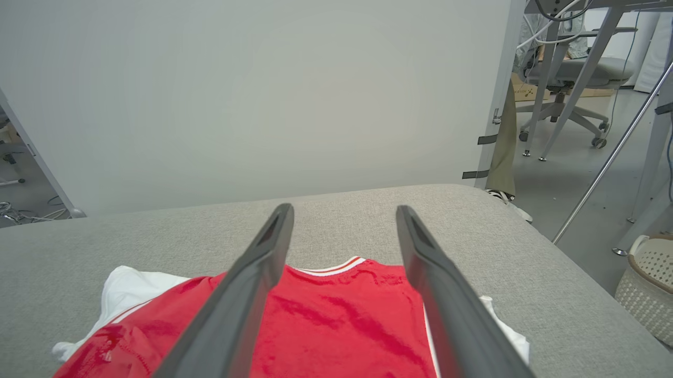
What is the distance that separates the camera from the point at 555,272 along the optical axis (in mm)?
299

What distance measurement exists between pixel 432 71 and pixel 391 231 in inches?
15.06

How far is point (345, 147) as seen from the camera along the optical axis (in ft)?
2.08

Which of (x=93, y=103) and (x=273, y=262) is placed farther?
(x=93, y=103)

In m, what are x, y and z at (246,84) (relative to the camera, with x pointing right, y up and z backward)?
(-0.199, 0.230, -0.569)

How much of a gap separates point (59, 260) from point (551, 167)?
70.69 inches

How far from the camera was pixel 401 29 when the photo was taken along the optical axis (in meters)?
0.51

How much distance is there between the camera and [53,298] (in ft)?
0.95

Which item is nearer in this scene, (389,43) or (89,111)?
(389,43)

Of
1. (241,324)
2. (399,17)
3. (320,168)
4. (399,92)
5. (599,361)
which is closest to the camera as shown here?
(241,324)

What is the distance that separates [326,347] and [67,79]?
81.5 cm

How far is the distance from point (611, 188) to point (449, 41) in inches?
45.86

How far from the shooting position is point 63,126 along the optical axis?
2.057ft

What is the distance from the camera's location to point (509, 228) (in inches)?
14.75

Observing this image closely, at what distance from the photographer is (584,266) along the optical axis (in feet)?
2.41

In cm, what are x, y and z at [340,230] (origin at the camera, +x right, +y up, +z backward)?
(0.6, -6.2, -37.3)

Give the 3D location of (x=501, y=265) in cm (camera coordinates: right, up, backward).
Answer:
(19.8, -9.2, -30.5)

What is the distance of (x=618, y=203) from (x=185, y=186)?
61.40 inches

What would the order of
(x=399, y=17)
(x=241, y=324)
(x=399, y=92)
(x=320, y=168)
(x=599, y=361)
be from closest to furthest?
(x=241, y=324) → (x=599, y=361) → (x=399, y=17) → (x=399, y=92) → (x=320, y=168)

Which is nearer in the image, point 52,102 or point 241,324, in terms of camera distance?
point 241,324

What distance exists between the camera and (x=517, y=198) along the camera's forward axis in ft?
3.61

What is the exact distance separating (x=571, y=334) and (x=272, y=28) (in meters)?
0.64

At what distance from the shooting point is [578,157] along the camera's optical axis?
1.35 m
